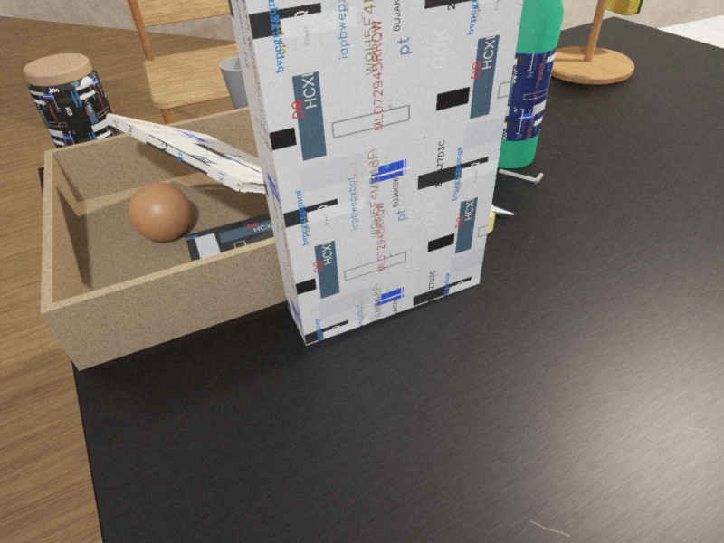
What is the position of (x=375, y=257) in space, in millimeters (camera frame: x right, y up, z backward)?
(11, 12, -437)

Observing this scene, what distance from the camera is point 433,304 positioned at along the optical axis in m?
0.504

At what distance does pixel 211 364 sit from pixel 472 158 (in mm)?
289

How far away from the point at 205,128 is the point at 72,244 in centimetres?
22.5

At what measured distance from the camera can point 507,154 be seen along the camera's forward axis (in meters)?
0.673

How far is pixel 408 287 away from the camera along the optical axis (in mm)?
480

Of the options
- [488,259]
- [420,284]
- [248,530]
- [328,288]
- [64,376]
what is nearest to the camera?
[248,530]

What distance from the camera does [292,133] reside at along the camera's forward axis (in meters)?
0.335

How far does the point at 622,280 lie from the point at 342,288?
0.956ft

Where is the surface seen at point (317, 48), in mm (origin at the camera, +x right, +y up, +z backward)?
(-27, 135, -308)

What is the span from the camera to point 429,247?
458mm

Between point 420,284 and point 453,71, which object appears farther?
point 420,284

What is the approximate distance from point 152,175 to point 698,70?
93.3 centimetres

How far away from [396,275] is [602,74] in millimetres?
654

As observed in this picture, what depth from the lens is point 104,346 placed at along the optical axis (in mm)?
455

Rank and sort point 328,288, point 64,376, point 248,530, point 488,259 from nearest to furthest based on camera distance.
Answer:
1. point 248,530
2. point 328,288
3. point 488,259
4. point 64,376

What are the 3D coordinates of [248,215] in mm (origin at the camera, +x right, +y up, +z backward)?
(-139, 68, -623)

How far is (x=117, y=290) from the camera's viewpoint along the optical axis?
426mm

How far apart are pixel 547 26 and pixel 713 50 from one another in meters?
0.632

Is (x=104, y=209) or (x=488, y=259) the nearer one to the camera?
(x=488, y=259)

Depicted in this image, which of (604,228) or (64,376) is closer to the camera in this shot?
(604,228)

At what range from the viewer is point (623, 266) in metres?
0.534

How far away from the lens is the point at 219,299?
0.478 metres
